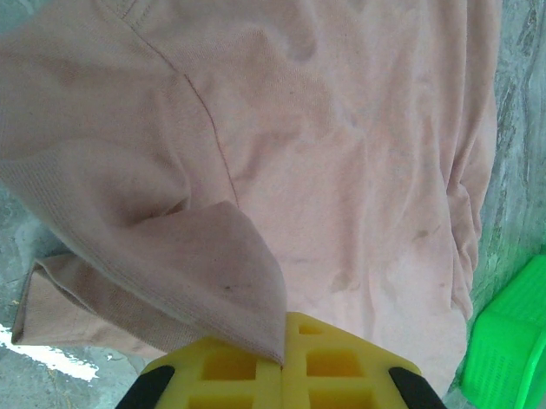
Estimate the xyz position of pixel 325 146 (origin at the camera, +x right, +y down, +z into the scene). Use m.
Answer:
(0.034, -0.038, 0.219)

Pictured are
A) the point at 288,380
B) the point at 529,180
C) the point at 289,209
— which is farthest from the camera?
the point at 529,180

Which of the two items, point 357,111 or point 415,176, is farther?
point 415,176

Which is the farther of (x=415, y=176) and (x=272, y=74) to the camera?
(x=415, y=176)

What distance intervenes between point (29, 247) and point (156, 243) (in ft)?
0.208

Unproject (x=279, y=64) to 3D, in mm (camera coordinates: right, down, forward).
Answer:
(3, -73, 177)

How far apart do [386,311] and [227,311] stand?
0.294 meters

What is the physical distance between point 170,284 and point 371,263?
0.768ft

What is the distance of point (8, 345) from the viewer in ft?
0.461

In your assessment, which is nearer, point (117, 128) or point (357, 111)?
point (117, 128)

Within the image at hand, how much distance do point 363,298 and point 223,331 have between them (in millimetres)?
243

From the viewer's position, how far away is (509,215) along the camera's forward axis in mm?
527

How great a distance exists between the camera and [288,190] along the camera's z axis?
214 mm

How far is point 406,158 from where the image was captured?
11.02 inches

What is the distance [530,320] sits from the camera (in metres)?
0.526

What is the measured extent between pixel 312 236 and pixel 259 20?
13.9 cm

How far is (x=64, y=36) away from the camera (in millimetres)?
118

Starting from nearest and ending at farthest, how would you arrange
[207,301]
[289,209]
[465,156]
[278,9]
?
[207,301] → [278,9] → [289,209] → [465,156]

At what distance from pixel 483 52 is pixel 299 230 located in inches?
9.27

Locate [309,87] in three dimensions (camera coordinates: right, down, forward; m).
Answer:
(0.020, -0.066, 0.191)

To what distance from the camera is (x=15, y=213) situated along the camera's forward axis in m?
0.129

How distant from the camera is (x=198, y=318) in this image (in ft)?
0.249

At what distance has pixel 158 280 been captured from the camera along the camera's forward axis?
83 millimetres
